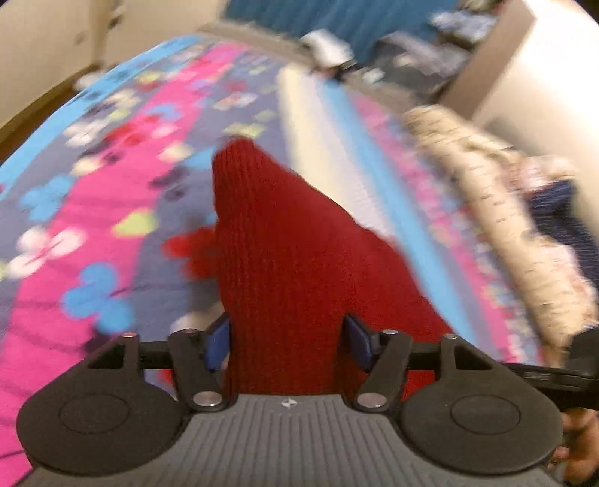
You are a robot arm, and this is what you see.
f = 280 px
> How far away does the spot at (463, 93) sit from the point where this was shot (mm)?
It's about 1741 millimeters away.
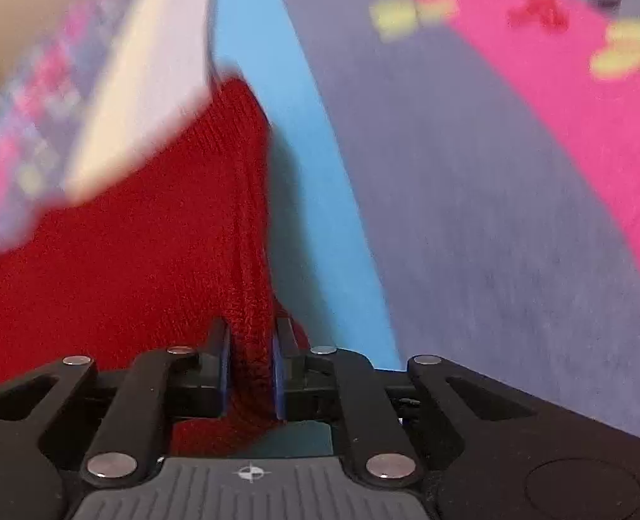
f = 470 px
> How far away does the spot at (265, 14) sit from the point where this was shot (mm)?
It's about 491 millimeters away.
